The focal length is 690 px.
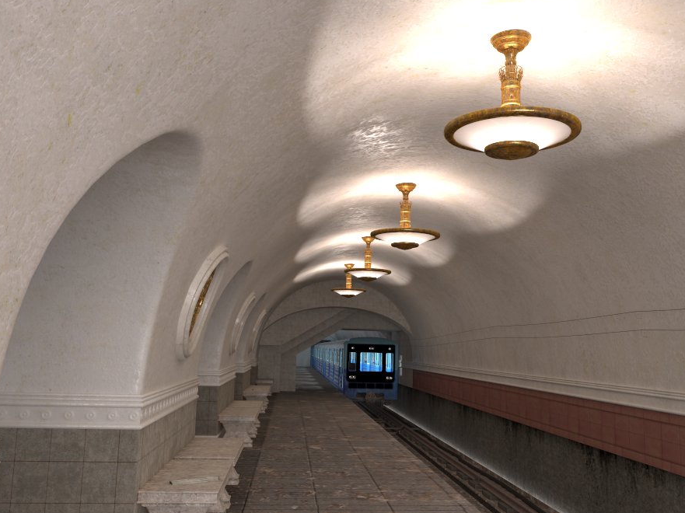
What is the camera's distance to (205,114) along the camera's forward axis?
3986 mm

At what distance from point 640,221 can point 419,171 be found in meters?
2.96

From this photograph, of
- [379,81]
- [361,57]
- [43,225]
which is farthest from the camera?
[379,81]

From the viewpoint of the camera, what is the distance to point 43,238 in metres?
2.77

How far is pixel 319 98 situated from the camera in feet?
17.8

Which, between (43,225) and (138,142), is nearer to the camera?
(43,225)

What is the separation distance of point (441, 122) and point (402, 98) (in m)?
1.02

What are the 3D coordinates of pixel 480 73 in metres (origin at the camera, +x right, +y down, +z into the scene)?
(1.19, -1.58, 5.93)

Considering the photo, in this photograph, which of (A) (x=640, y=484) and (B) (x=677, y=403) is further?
(A) (x=640, y=484)

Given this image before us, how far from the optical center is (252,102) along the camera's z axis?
4500 millimetres

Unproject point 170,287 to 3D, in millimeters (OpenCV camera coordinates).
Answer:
(-1395, 255, 5633)

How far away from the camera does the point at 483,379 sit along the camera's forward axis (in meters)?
15.7

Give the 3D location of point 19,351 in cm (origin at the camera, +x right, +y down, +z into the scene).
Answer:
(-245, 72, 531)

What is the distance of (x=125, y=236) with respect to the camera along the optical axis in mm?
5136

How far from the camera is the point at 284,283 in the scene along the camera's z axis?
59.3 feet

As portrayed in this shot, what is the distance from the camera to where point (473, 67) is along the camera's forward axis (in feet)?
19.0

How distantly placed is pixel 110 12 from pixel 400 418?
2591 cm

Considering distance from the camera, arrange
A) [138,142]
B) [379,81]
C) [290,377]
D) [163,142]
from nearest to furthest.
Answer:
[138,142] → [163,142] → [379,81] → [290,377]

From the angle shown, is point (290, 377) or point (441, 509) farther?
point (290, 377)

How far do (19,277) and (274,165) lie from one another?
386cm

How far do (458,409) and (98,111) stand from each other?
16.9m

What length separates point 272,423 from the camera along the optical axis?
48.9 ft

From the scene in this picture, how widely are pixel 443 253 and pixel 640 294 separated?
20.1ft
